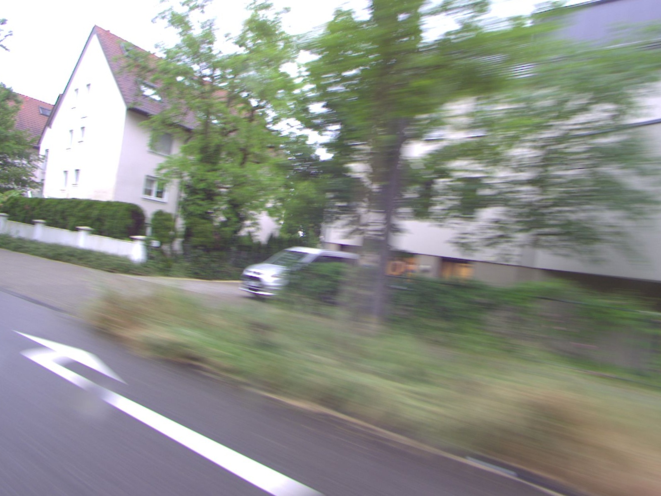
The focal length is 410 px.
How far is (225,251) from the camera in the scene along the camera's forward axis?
18369mm

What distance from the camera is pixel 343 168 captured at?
13.3m

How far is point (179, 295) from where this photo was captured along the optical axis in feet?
25.0

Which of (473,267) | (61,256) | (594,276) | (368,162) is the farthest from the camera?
(61,256)

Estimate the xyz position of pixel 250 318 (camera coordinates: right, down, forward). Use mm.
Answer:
(-1341, 1130, 6815)

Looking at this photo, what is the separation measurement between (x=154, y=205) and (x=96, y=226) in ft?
26.6

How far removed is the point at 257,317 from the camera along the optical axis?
691 cm

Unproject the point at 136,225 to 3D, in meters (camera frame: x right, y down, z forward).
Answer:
(-7.83, -0.88, 16.53)

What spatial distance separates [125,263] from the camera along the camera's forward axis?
14708 millimetres

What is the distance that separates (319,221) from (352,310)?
5818 mm

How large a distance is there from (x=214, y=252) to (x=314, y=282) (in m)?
8.91

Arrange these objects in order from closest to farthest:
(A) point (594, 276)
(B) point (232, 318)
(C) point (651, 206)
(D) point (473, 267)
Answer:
(B) point (232, 318) → (C) point (651, 206) → (A) point (594, 276) → (D) point (473, 267)

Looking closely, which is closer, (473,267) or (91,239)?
(473,267)

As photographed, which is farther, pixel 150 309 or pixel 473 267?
pixel 473 267

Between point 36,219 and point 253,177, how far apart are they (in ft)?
35.7

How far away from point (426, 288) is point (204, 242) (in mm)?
11105

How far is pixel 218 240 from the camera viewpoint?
58.2 ft

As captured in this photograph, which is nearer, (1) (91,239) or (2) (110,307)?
(2) (110,307)

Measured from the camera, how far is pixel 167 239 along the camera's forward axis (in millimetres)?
15585

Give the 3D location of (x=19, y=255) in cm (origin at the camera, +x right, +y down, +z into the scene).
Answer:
(-1214, 30, 1601)

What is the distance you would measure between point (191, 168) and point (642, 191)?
15254 millimetres

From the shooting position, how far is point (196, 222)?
55.5 ft

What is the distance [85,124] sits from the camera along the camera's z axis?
2615 centimetres
